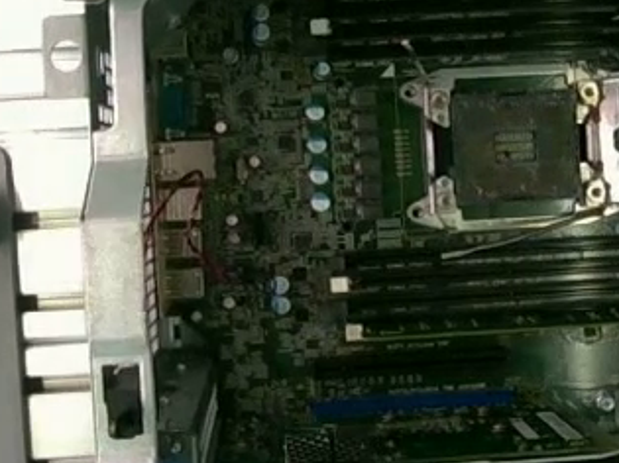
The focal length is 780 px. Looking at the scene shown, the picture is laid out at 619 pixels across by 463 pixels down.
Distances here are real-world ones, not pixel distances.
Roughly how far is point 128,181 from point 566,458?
195mm

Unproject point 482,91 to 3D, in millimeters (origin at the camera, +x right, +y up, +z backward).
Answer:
(79, 65, -358)

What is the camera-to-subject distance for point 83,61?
0.719 feet

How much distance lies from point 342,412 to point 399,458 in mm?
60

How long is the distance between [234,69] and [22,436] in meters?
0.201

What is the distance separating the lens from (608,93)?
0.354 meters

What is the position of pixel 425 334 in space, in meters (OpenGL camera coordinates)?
(0.052, -0.046, -0.362)

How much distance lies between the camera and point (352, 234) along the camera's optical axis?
361mm

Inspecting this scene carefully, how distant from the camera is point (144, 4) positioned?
0.219 metres

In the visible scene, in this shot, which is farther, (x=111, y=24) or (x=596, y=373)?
(x=596, y=373)

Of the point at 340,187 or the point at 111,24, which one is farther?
the point at 340,187

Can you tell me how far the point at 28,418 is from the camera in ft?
1.239

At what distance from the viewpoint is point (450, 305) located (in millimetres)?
362

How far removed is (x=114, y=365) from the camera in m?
0.209

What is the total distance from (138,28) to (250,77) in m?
0.138

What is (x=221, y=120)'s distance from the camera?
0.354 metres

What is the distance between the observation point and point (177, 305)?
0.352 meters

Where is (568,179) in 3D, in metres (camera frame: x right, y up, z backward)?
(0.119, 0.024, -0.362)

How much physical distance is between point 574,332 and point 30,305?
25.7 centimetres

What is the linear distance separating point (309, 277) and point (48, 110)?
15.0 centimetres

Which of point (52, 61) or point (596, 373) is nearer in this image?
point (52, 61)
